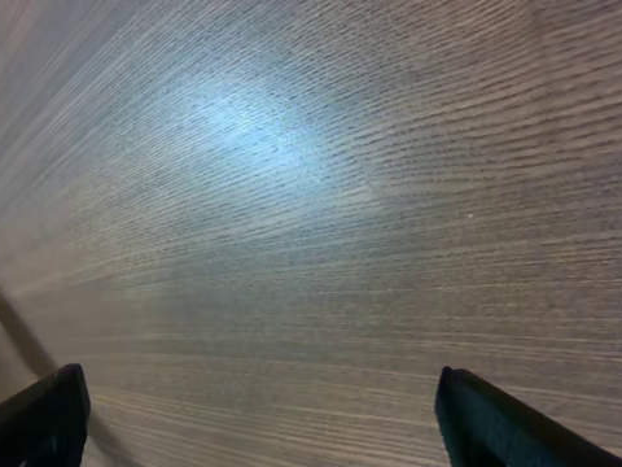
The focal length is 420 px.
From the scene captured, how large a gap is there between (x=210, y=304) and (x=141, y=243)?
0.077m

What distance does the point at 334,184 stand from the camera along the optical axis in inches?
8.31

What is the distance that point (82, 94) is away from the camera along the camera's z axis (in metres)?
0.296

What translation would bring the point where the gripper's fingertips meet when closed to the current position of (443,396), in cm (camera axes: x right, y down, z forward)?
(3.9, 0.2, 0.2)

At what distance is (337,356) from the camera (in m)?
0.247

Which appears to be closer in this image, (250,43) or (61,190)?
(250,43)

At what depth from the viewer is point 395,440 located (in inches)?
9.61

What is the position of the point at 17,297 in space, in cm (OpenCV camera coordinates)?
(-37.9, 8.3, 50.6)

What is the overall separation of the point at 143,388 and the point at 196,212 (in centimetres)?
22.4

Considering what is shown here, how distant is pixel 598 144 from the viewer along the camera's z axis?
6.00 inches

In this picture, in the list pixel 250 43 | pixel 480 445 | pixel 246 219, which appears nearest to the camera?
pixel 480 445

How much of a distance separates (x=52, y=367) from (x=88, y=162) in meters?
0.343

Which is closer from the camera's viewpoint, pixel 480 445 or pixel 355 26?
pixel 480 445

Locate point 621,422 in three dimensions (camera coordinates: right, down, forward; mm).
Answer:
(123, 75, 179)

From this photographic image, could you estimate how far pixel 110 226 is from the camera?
1.092 feet

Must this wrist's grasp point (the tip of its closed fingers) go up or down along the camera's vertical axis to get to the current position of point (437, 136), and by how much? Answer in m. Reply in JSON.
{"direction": "up", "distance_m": 0.074}

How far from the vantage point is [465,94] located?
0.168 meters

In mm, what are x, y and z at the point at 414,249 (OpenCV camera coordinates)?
(47, 8, 200)

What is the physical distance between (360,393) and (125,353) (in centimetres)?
25.5

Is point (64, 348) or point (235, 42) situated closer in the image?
point (235, 42)

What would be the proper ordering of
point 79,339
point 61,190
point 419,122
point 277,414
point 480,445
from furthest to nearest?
1. point 79,339
2. point 61,190
3. point 277,414
4. point 419,122
5. point 480,445

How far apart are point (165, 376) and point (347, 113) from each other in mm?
289

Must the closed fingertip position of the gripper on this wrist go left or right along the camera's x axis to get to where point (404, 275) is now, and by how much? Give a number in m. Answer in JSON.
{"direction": "right", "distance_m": 0.054}

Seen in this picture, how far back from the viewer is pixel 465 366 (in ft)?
0.676

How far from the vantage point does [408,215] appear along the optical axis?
0.196 meters

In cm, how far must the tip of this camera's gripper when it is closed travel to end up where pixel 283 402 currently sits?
20.9

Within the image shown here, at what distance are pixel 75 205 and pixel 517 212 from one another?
341mm
